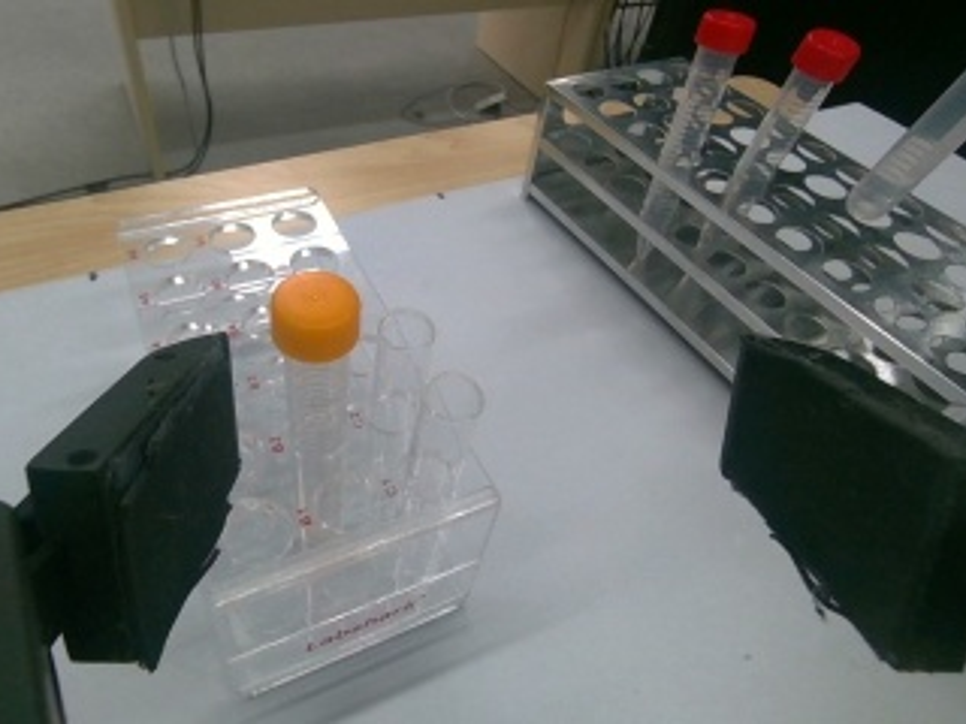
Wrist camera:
Q1. will need to grip the orange cap located at <312, 297>, how wide is it
(1) 19 millimetres
(2) 40 millimetres
(3) 84 millimetres
A1. (1)

